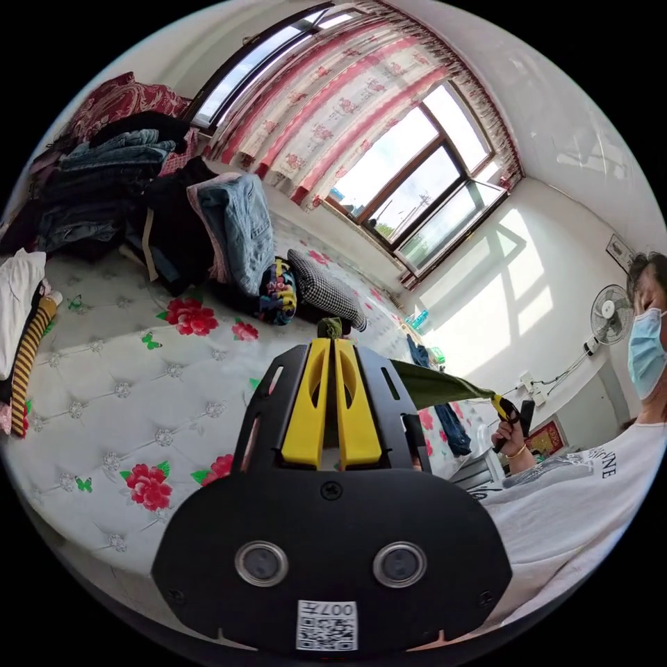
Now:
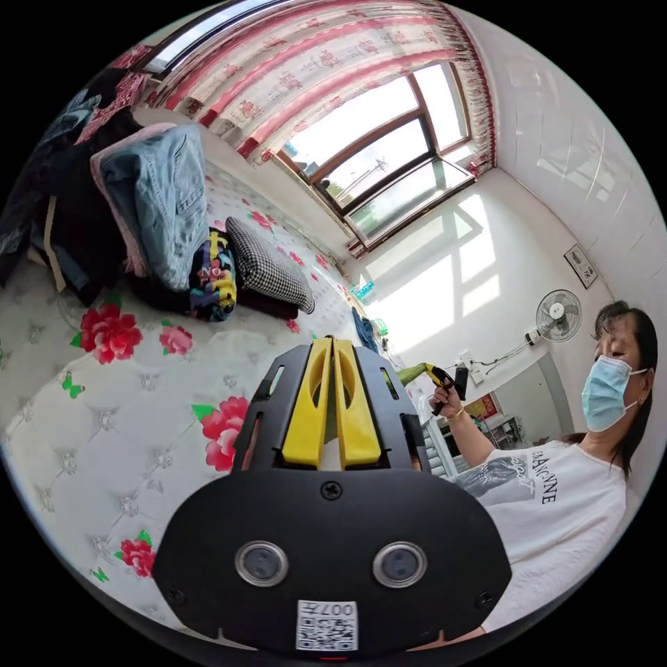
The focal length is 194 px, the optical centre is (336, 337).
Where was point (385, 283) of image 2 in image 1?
[440, 312]
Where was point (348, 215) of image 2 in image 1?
[397, 249]
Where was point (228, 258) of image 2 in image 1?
[290, 277]
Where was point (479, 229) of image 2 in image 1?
[523, 243]
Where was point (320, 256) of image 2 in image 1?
[374, 289]
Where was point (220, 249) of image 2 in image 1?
[284, 270]
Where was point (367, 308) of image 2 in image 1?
[423, 337]
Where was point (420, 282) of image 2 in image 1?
[473, 306]
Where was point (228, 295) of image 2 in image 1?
[290, 302]
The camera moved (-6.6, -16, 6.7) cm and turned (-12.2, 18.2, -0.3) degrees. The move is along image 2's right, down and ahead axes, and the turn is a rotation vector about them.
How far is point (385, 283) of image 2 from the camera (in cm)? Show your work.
Same point in image 1: (440, 312)
Lens distortion: too large to triangulate
Depth by eye ≈ 265.7 cm
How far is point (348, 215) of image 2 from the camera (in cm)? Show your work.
Same point in image 1: (397, 249)
Lens distortion: too large to triangulate
Depth by eye ≈ 245.8 cm
